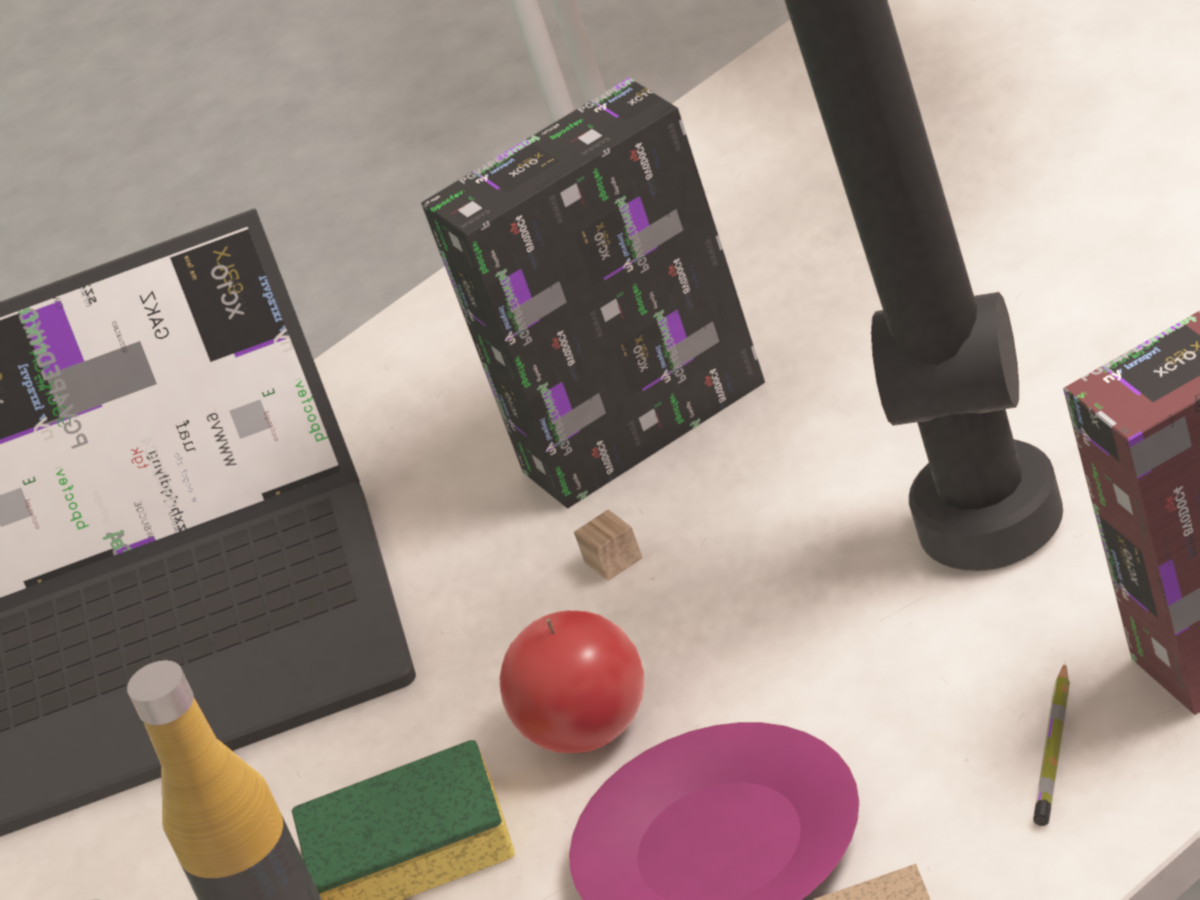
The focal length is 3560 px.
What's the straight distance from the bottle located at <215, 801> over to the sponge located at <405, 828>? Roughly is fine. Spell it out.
seventeen centimetres
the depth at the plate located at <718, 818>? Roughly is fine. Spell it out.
one hundred ninety-seven centimetres
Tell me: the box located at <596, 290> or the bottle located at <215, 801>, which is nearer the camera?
the bottle
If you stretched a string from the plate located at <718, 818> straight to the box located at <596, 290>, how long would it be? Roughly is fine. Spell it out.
thirty-seven centimetres
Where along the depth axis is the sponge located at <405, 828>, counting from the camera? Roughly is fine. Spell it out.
one hundred ninety-nine centimetres
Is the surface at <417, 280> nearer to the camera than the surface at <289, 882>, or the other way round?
the surface at <289, 882>
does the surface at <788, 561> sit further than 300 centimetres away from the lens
no
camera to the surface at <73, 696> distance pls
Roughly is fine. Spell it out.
two hundred twenty centimetres
